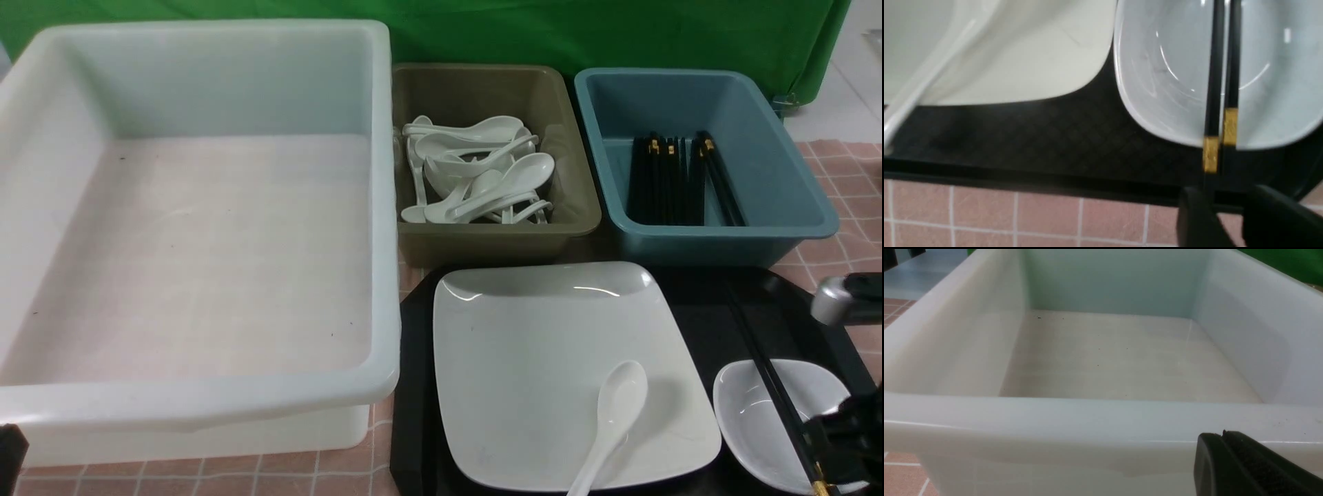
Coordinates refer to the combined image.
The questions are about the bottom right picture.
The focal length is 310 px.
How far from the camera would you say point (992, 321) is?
35.2cm

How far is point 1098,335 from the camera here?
1.735 ft

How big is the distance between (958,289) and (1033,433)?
187 millimetres

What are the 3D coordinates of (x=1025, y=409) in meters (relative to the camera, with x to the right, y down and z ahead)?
(-0.035, 0.015, 0.136)

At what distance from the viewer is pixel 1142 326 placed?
0.579 meters

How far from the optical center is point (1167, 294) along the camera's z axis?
592 millimetres

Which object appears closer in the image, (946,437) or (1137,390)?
(946,437)

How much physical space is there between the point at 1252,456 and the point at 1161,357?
39.4cm

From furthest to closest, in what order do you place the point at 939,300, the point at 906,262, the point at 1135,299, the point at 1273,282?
the point at 906,262 > the point at 1135,299 > the point at 1273,282 > the point at 939,300

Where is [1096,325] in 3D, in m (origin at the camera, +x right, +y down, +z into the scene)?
(-0.015, -0.093, 0.564)

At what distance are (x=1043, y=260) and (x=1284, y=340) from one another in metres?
0.397

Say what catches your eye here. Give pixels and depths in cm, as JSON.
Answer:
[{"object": "large white plastic tub", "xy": [1089, 421], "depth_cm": 13.4}]

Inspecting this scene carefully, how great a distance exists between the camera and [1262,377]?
40.8 cm

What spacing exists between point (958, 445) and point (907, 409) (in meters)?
0.028

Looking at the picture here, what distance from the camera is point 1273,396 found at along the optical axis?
38.6 centimetres

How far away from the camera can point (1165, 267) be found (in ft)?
1.843

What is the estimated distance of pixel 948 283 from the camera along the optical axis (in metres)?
0.266
